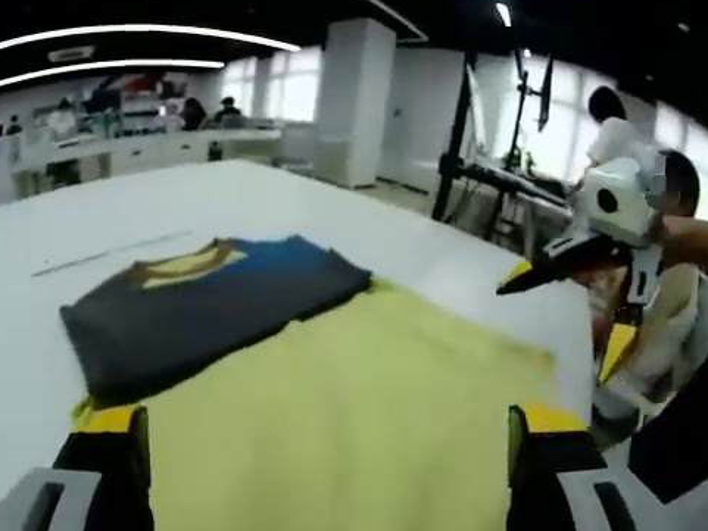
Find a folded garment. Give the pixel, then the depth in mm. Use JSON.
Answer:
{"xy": [205, 312], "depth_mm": 257}

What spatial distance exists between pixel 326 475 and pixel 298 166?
2.425m

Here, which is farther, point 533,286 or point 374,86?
point 374,86

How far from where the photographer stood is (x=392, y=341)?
0.904 ft

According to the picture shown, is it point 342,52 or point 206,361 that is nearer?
point 206,361

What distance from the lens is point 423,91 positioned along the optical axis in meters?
4.034

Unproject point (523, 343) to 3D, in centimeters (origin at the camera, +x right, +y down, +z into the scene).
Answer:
(19.0, 8.3, 30.4)

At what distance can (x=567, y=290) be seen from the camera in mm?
466

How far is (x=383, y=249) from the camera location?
18.73 inches

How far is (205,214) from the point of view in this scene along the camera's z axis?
1.664 feet

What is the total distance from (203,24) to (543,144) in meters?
5.008

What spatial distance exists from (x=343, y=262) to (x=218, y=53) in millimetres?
6403

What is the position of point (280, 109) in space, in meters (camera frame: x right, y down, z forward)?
(-1.209, -2.701, 4.804)

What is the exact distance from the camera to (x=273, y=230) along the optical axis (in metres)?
0.478

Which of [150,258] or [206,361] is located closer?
[206,361]

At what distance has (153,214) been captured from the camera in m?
0.477

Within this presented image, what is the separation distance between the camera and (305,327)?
0.271 metres

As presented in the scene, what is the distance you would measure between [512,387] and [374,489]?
0.160 meters

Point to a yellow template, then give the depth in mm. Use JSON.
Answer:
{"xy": [342, 431], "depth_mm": 182}
